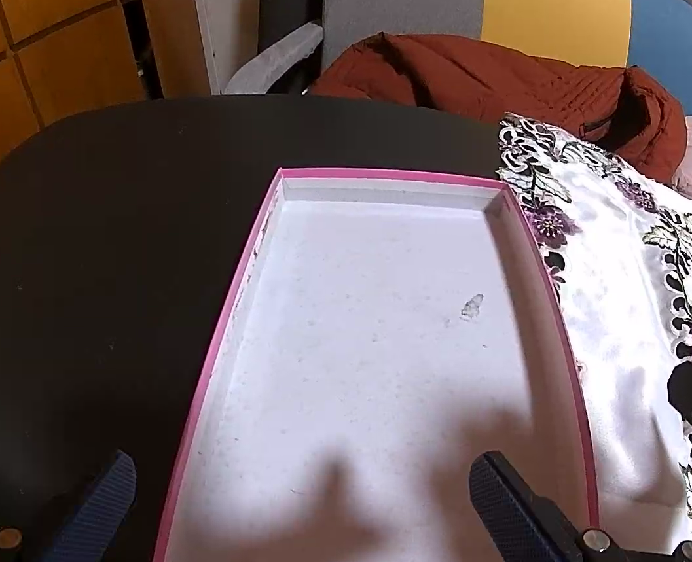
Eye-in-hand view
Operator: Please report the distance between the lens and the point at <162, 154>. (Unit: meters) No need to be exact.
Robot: 0.40 m
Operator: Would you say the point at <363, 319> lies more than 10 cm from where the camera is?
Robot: Yes
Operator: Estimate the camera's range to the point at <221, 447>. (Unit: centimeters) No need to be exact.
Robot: 19 cm
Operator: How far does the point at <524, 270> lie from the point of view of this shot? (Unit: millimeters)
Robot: 261 mm
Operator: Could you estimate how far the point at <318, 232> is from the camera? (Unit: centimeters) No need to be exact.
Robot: 30 cm
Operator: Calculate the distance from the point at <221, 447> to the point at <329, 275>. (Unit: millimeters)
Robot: 134 mm
